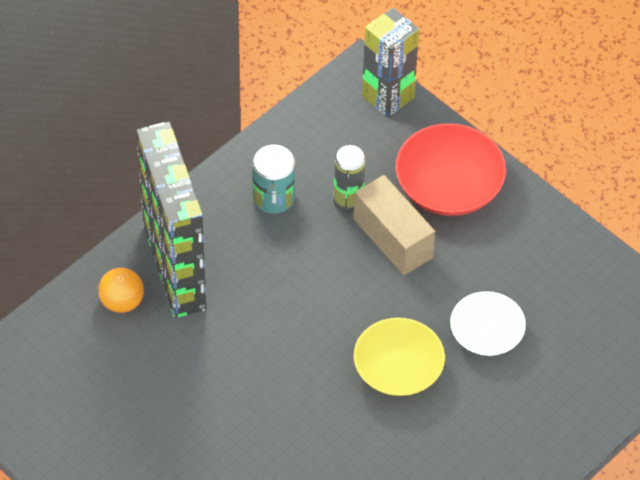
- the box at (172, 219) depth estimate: 13ft.
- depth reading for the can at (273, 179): 14ft.
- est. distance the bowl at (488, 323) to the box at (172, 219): 2ft.
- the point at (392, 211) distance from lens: 14ft.
